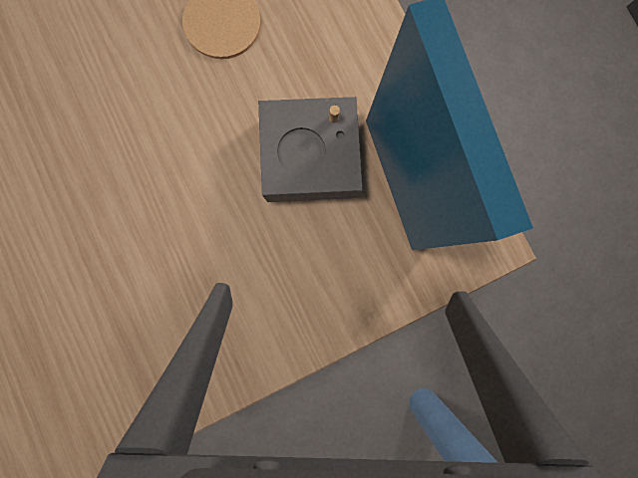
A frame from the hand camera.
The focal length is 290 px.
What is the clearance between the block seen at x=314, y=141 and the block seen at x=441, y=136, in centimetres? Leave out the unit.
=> 1.5
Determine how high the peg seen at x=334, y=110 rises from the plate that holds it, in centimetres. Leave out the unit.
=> 1.6
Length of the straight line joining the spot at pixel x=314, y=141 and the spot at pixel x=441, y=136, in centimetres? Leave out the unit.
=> 13.3
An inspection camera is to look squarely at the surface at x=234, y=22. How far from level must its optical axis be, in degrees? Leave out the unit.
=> 90
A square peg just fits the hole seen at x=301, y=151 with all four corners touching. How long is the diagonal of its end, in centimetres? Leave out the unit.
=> 4.7
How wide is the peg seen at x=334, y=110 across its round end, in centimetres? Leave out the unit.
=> 0.9
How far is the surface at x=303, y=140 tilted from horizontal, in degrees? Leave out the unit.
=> 0
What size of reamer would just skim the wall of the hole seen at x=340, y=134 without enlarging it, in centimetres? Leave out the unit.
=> 0.8
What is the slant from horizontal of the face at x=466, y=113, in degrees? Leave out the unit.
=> 0
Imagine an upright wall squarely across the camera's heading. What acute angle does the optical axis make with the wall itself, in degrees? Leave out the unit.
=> 5
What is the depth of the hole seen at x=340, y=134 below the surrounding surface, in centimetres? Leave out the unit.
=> 0.5
